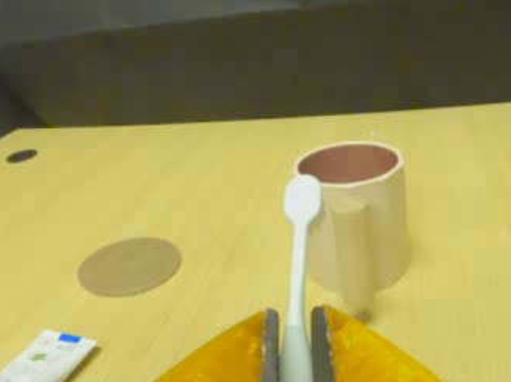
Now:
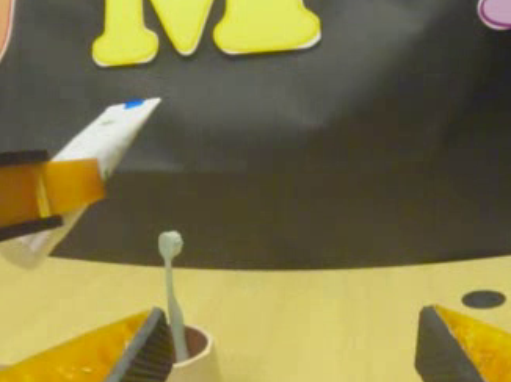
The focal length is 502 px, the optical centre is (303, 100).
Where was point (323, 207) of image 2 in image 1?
[443, 42]
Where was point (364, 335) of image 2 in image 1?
[506, 164]
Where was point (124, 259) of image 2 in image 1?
[237, 113]
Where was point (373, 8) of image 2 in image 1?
out of view
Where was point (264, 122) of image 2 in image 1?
out of view
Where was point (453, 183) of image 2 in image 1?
out of view
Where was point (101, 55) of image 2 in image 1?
out of view
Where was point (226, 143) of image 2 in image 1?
out of view
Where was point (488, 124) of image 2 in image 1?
out of view
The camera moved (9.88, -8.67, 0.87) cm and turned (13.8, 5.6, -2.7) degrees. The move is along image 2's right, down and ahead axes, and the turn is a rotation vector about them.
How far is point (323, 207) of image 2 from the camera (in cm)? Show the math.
In image 1: (443, 42)
Lens distortion: too large to triangulate
Depth by eye ≈ 67.9 cm
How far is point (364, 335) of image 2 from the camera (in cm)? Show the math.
In image 1: (506, 164)
Lens distortion: too large to triangulate
Depth by eye ≈ 47.4 cm
